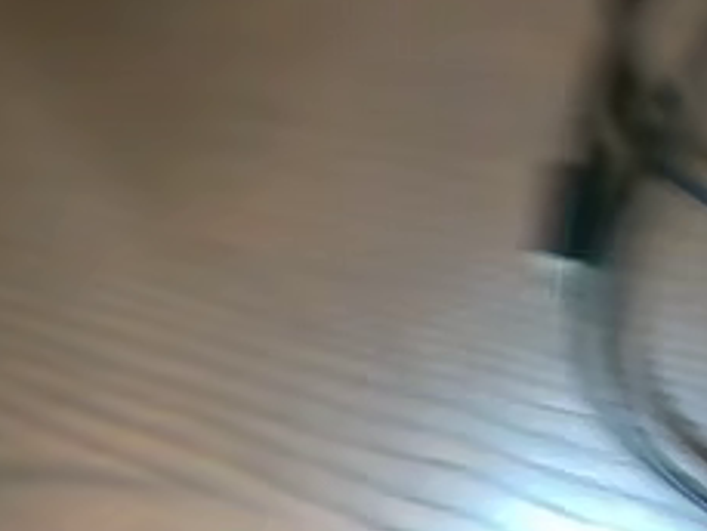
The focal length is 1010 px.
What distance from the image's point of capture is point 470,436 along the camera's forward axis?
0.25 meters

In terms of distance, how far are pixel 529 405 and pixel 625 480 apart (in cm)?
2.9

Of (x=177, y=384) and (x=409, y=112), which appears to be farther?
(x=177, y=384)

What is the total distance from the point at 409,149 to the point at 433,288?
3.5 centimetres

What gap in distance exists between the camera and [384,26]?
10.03 inches

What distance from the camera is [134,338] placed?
0.29m

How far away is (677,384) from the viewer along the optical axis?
224 millimetres

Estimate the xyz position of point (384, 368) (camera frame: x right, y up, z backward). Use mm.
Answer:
(9, -27, -257)

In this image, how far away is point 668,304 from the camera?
0.22m

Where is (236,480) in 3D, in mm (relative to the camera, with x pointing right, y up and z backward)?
(-32, -60, -279)

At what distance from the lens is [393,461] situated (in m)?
0.26

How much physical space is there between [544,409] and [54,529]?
161 mm

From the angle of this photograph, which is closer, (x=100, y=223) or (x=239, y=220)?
(x=239, y=220)

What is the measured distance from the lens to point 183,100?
0.925 ft

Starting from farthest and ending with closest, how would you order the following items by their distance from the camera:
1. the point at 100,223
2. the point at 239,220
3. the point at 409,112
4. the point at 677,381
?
the point at 100,223 > the point at 239,220 > the point at 409,112 > the point at 677,381

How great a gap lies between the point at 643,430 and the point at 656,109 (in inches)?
2.91

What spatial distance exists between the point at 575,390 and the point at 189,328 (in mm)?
110

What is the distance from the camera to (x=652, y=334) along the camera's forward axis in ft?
0.74

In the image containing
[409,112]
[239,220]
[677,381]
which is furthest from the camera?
[239,220]

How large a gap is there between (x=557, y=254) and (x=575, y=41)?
0.162 feet

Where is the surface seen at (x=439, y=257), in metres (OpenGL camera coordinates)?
(0.022, 0.002, -0.250)

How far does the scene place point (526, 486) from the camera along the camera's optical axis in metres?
0.24
